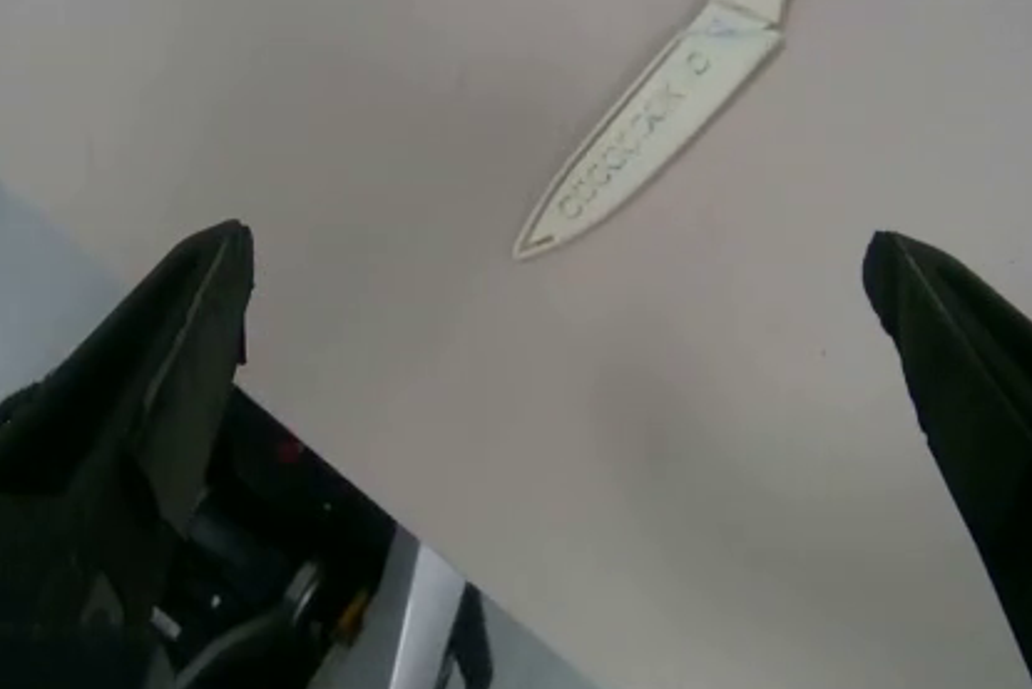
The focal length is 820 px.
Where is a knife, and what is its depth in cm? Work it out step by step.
Position in the image: (707, 60)
Edge pixels: (695, 16), (760, 70)
Apparent size = sqrt((760 - 695)**2 + (70 - 16)**2) = 85 px
Physical size ~ 3.1 cm
Distance = focal length * physical size / apparent size = 820 * 3.1 / 85 = 29.9 cm
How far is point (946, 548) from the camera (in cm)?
25.9
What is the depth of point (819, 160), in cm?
28.8
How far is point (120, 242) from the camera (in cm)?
30.6
